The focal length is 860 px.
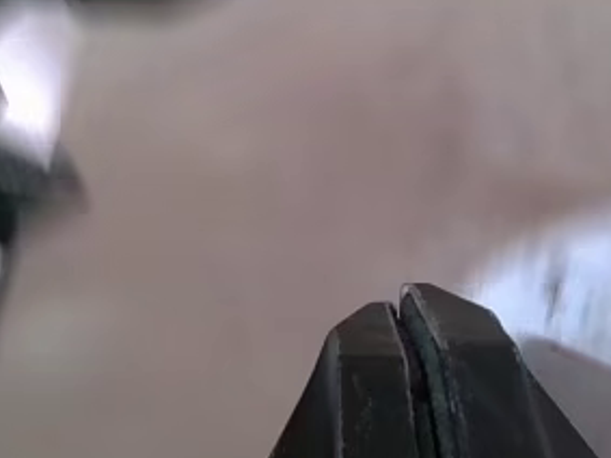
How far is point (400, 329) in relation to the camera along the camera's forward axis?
84mm

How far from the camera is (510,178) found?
26.1cm

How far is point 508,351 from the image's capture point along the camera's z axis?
7.7 cm

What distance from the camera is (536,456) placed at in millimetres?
66

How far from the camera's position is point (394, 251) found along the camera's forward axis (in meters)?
0.254

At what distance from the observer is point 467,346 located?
76 millimetres

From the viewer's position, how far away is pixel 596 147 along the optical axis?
0.257 m

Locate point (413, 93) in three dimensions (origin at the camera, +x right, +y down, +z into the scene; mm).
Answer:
(40, -50, 316)

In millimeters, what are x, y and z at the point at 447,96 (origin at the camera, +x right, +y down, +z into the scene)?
(52, -48, 308)

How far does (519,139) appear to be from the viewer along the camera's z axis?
273mm

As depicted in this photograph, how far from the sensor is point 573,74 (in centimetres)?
28.9
